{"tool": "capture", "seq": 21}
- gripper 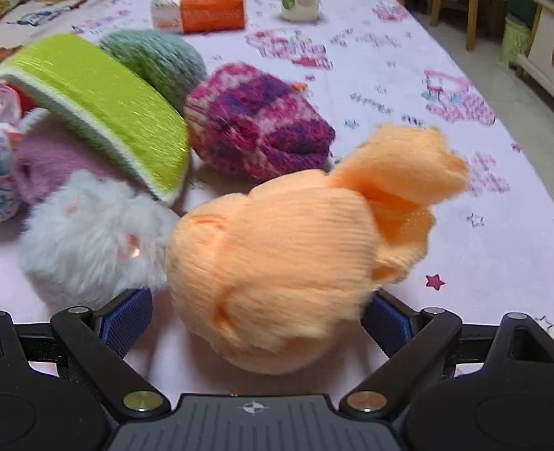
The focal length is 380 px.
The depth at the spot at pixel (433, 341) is 78 mm.
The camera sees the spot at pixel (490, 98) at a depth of 984 mm.
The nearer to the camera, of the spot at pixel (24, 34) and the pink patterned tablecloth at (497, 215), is the pink patterned tablecloth at (497, 215).
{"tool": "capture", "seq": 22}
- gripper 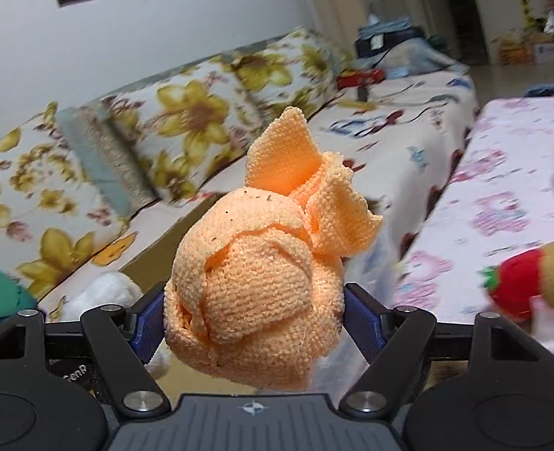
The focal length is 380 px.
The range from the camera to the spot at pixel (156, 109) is 845 mm.
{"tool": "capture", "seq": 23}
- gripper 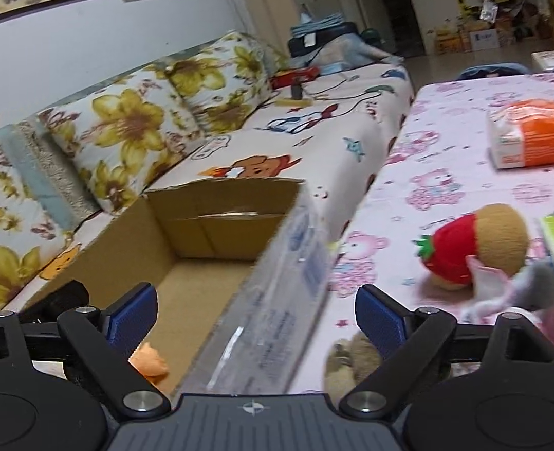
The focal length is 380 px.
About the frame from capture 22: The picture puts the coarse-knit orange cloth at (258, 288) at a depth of 102 mm.
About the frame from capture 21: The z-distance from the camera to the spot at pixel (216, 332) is 106 mm.
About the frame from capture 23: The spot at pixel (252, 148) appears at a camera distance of 1010 mm.
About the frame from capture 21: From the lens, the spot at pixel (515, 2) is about 1094 mm away.
